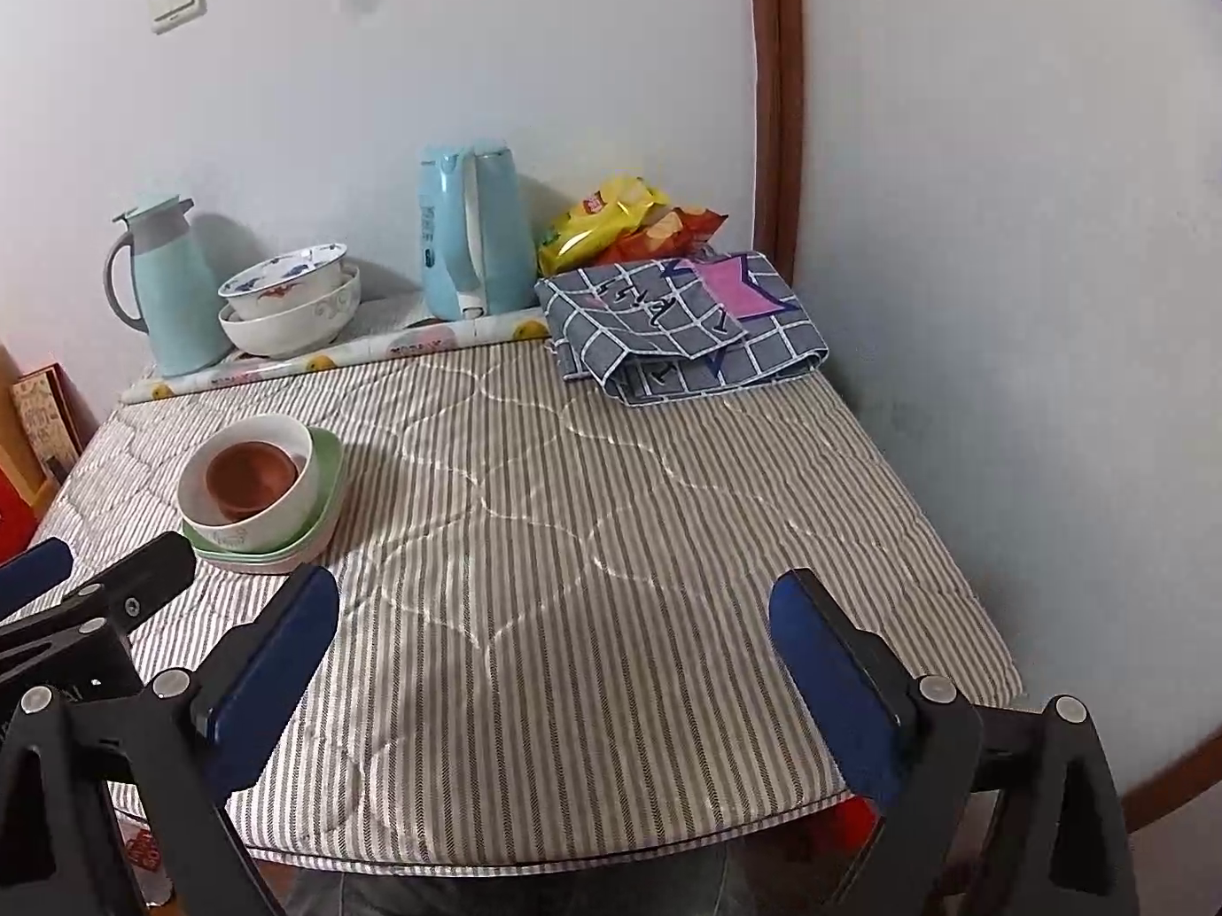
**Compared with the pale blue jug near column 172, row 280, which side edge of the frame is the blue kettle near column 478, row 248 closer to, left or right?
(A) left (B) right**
(B)

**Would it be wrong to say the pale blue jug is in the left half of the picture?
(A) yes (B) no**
(B)

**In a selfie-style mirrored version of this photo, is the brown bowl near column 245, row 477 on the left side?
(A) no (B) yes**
(A)

